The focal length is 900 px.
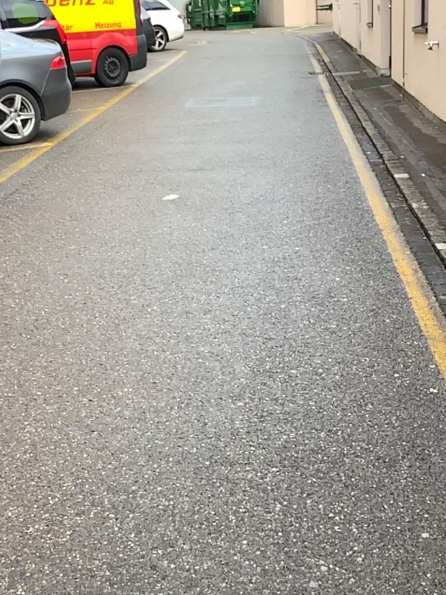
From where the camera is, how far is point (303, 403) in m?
3.54

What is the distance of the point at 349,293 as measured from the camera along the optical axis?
15.4ft

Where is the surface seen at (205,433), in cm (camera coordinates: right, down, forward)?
(-7, 51, 334)

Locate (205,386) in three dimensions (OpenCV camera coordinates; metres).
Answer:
(-0.07, 0.37, 3.74)

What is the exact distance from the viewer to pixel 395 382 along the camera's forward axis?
3.69 m

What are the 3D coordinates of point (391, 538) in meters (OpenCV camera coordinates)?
(0.50, 0.72, 2.64)

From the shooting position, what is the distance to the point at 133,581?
8.18ft

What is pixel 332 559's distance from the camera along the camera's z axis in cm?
256

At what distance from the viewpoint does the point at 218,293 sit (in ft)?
15.7

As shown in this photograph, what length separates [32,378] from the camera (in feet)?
12.8

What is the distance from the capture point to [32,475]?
10.1 ft

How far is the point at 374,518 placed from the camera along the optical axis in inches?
108
